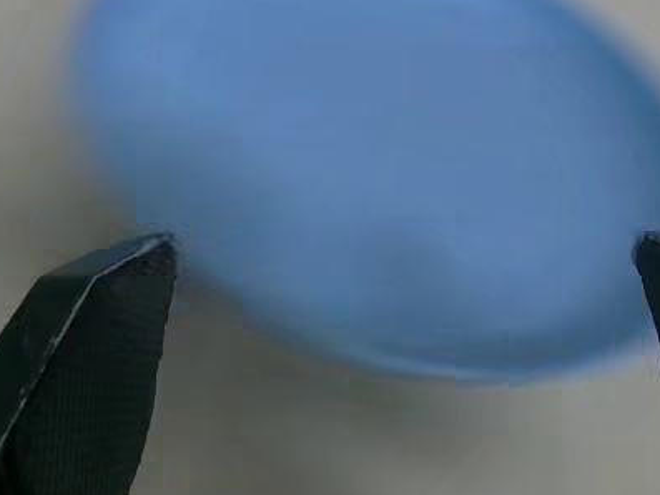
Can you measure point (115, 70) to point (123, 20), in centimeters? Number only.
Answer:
2.0
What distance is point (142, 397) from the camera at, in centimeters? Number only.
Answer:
8.7
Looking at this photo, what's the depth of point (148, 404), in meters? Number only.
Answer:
0.089
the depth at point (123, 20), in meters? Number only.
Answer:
0.184
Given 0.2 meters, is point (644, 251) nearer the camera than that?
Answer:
Yes.
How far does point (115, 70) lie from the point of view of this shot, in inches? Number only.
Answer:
6.8
